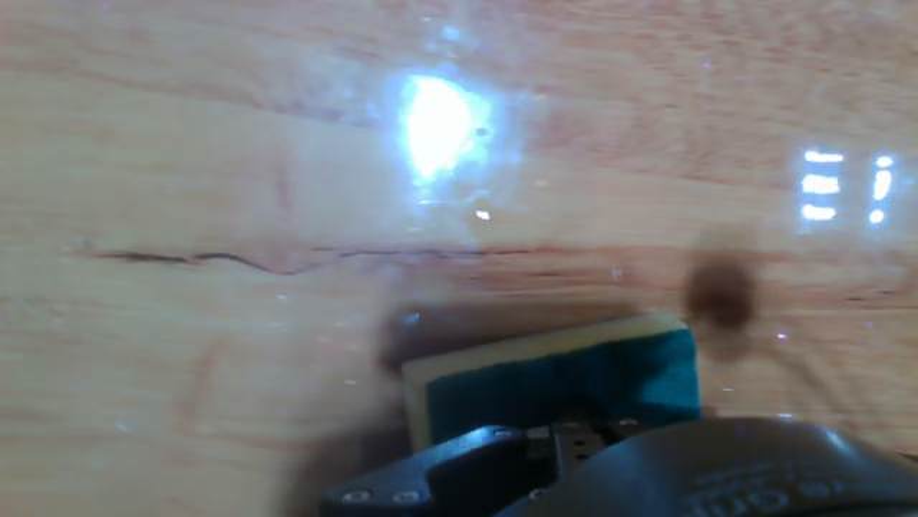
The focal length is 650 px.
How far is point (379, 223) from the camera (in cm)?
23.4
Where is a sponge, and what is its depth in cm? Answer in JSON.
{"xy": [607, 371], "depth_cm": 20.1}
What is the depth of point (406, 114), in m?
0.23
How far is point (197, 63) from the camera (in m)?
0.23
